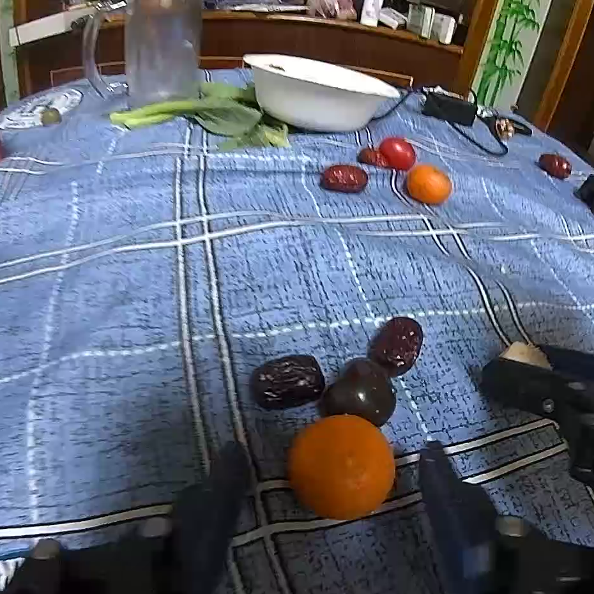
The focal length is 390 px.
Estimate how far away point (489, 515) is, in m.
0.077
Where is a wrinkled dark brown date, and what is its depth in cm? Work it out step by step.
Location: (283, 382)
Opposite edges: (251, 391), (321, 373)
Apparent span = √((321 − 251)² + (391 − 373)²) = 72 px
Physical span ≈ 2.7 cm
Depth = focal length × physical span ÷ apparent span = 390 × 2.7 ÷ 72 = 14.6 cm
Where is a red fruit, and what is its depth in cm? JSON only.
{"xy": [397, 151], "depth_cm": 28.3}
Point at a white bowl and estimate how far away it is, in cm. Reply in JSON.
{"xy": [308, 94], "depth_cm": 27.6}
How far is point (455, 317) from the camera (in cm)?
19.7
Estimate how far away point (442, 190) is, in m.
0.262
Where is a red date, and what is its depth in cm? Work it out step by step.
Location: (397, 342)
Opposite edges: (378, 331), (417, 356)
Apparent span = √((417 − 378)² + (356 − 331)²) = 46 px
Physical span ≈ 2.0 cm
Depth = focal length × physical span ÷ apparent span = 390 × 2.0 ÷ 46 = 17.0 cm
